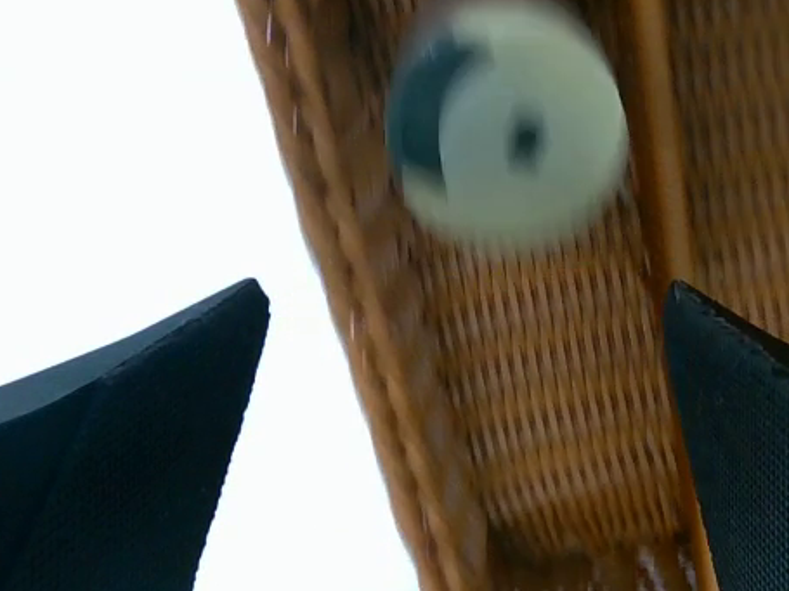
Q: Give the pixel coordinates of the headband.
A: not in the image
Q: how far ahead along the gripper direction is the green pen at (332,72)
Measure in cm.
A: can't see any green pen
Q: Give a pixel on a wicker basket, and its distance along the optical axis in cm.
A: (765,103), 23.7cm
